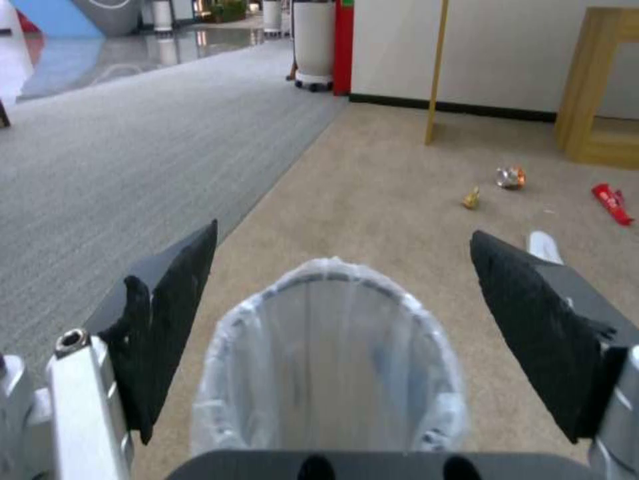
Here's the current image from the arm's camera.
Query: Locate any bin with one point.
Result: (329, 361)
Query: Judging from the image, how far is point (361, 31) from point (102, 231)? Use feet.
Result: ~5.8 ft
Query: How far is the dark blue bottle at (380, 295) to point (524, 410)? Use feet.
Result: Dark blue bottle not visible
